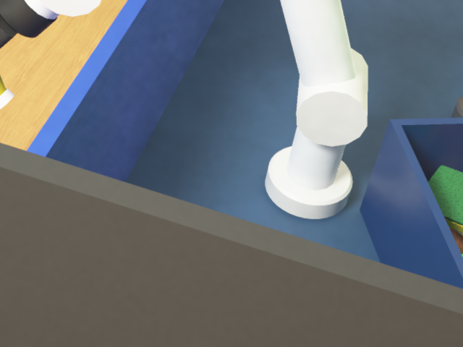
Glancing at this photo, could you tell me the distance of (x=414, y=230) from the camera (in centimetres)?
131.4

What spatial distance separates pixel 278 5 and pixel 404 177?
588 millimetres

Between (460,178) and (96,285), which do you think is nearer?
(96,285)

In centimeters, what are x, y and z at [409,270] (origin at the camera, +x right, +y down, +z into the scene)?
(22.3, 12.2, 133.3)

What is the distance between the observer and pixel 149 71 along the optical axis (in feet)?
4.575

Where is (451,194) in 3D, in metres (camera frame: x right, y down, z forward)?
(0.282, 0.027, 1.360)

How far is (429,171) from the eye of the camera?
144.6cm

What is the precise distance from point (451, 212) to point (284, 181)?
0.239 m

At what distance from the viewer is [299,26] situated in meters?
1.277

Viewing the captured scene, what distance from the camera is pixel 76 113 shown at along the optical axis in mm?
1104

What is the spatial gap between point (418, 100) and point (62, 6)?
25.29 inches

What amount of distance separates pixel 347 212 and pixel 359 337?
825 mm

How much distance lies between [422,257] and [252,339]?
0.639m

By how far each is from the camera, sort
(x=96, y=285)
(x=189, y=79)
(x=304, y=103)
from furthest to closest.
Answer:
1. (x=189, y=79)
2. (x=304, y=103)
3. (x=96, y=285)

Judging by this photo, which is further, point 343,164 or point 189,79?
point 189,79

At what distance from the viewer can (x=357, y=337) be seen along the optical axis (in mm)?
664

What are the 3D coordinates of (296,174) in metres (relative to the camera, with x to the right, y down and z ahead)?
(0.089, 0.001, 1.448)

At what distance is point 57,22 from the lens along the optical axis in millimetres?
3108

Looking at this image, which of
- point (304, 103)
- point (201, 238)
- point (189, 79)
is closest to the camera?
point (201, 238)

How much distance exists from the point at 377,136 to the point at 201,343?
0.949 metres

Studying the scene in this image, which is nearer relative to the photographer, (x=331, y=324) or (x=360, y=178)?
(x=331, y=324)

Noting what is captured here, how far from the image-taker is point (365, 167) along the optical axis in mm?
1558

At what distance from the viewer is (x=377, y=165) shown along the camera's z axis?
4.658 ft
